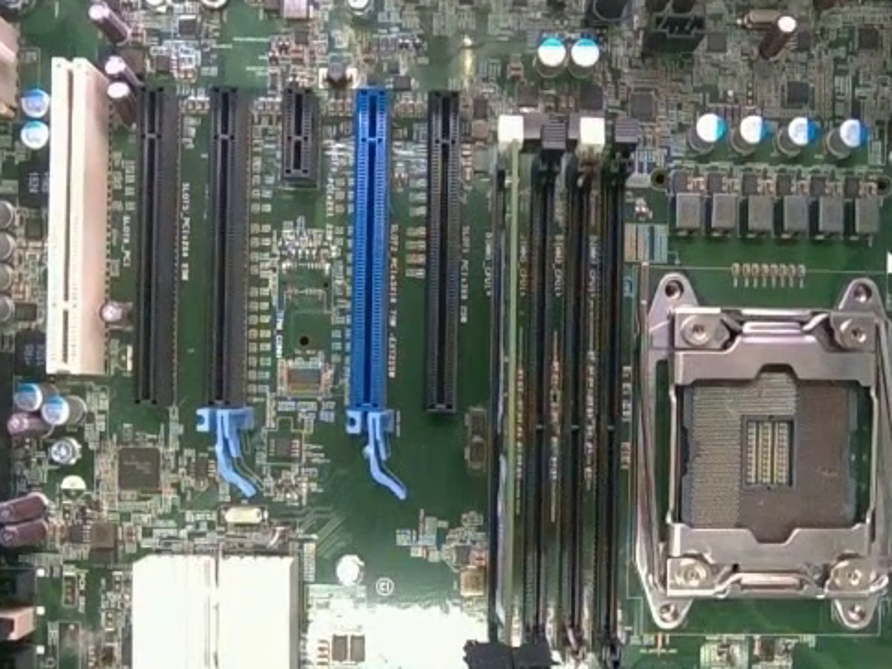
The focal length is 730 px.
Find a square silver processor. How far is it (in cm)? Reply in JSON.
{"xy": [776, 489], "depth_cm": 21.0}
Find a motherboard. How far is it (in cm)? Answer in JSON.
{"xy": [399, 277], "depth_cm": 21.1}
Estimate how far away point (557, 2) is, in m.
0.211
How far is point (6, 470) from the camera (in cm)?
20.5
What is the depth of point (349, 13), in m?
0.210
